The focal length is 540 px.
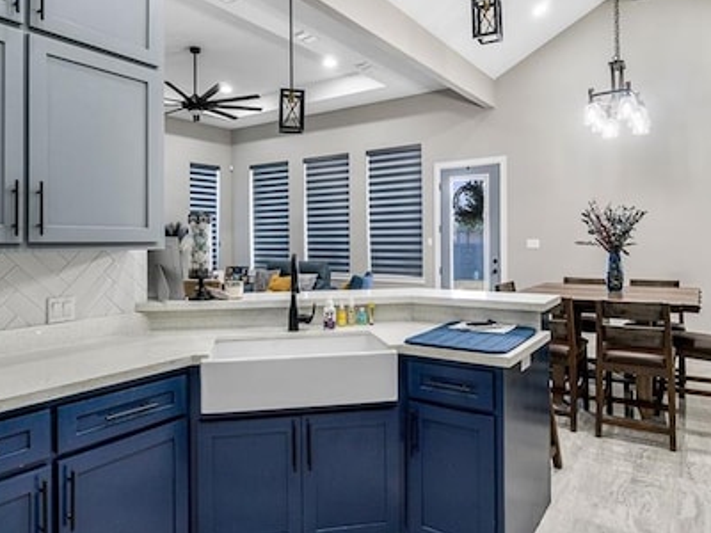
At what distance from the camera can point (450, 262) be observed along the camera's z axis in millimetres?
6986

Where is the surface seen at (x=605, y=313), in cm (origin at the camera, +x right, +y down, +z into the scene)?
(163, 31, 355)

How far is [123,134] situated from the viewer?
84.2 inches

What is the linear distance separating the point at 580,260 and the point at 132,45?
5.27 m

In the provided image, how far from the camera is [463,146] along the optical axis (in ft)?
22.3

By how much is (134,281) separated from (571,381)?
288 centimetres

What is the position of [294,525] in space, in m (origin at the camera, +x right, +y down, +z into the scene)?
(-0.24, 1.03, 2.15)

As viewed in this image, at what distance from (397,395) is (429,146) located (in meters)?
5.32

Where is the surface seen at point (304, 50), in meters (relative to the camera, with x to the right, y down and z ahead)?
(-0.55, -2.33, 5.76)

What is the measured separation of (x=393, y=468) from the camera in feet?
7.28

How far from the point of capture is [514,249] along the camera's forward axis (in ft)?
21.4

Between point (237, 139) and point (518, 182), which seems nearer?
point (518, 182)

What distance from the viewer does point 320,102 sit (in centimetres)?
727

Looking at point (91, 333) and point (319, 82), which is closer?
point (91, 333)

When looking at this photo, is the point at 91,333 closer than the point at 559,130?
Yes

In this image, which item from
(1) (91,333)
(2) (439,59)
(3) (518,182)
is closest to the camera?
(1) (91,333)

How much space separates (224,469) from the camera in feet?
6.78

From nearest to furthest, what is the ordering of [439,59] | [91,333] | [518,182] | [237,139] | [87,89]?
[87,89], [91,333], [439,59], [518,182], [237,139]

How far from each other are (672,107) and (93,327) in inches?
227

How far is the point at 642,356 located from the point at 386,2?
131 inches

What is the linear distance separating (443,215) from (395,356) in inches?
197

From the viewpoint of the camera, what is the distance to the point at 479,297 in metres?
2.74

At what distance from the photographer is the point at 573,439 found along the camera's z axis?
3580 mm
